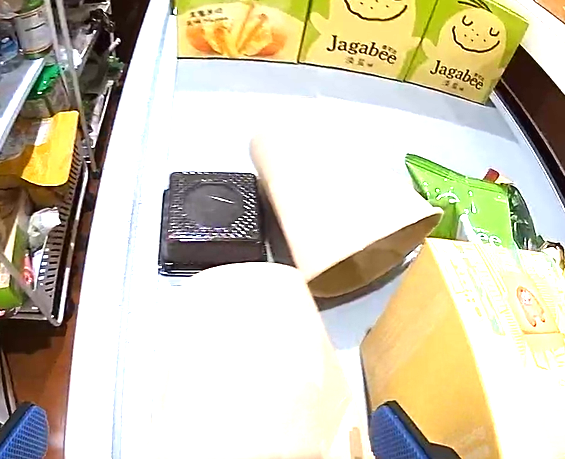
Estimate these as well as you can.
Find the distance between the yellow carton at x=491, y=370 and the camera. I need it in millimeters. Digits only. 97
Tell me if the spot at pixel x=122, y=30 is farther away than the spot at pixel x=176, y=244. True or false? true
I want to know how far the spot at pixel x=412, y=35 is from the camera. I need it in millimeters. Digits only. 298
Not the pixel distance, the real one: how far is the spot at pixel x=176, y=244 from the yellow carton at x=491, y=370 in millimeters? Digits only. 138
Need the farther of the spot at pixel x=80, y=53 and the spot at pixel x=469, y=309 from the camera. spot at pixel x=80, y=53
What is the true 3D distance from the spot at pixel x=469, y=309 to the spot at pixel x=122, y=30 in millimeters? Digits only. 1475
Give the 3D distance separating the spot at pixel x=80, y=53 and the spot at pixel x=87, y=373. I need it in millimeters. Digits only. 950
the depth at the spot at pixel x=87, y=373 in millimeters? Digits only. 131
